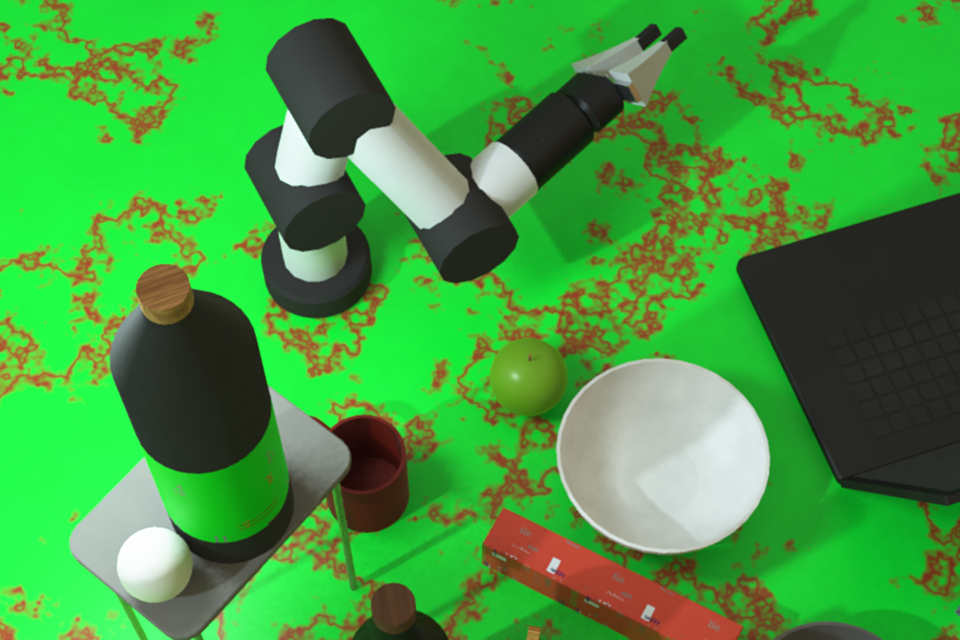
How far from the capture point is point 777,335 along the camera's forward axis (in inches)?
61.95

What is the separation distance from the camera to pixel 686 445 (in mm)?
1528

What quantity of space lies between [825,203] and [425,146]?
44.2 centimetres

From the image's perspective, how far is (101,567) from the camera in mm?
1204

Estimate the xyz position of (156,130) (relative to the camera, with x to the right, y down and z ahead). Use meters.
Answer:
(-0.319, -0.187, 1.698)

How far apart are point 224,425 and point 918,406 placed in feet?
2.455

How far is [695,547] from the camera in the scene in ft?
4.674

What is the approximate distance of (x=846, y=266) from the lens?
1609mm

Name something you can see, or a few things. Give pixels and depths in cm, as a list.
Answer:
- bowl [662,456]: 152.3 cm
- mug [370,472]: 151.6 cm

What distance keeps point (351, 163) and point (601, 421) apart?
37.1 cm

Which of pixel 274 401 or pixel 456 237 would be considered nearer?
pixel 274 401

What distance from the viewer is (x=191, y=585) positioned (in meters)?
1.198

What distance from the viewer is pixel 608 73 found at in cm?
156.5

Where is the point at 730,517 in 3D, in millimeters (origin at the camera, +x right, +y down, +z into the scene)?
(214, 169, 1469)

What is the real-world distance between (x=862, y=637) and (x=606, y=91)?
51.4cm

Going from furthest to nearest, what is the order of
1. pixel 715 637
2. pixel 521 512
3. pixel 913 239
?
pixel 913 239 > pixel 521 512 > pixel 715 637

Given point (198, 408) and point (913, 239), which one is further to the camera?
point (913, 239)

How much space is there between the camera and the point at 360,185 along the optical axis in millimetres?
1667
